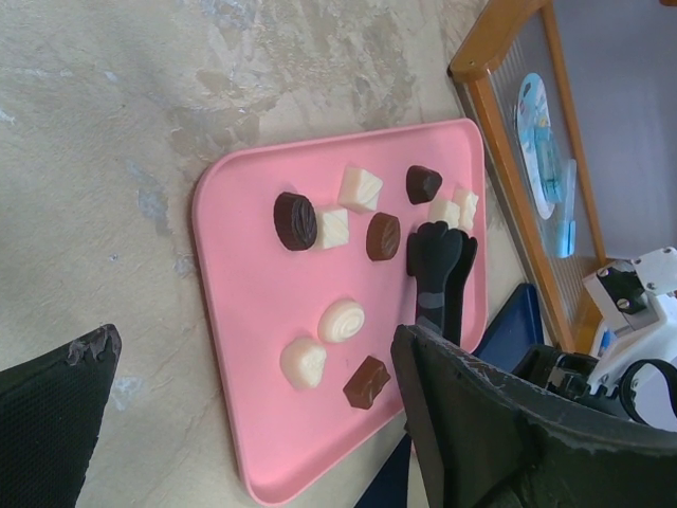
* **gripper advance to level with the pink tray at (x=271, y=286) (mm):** 93
